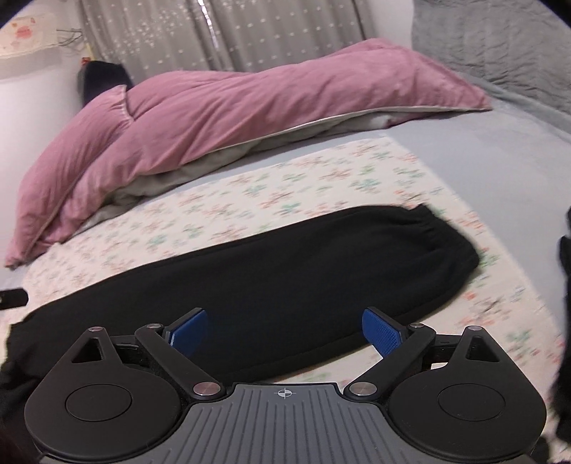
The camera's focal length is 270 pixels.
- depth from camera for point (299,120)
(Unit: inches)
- 22.5 inches
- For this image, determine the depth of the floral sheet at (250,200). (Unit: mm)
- 469 millimetres
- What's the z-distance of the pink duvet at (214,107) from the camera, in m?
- 0.584 metres
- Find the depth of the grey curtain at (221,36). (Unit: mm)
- 1594 millimetres
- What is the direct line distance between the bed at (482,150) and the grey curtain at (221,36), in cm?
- 214.2 centimetres
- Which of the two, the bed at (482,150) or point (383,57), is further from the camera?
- point (383,57)
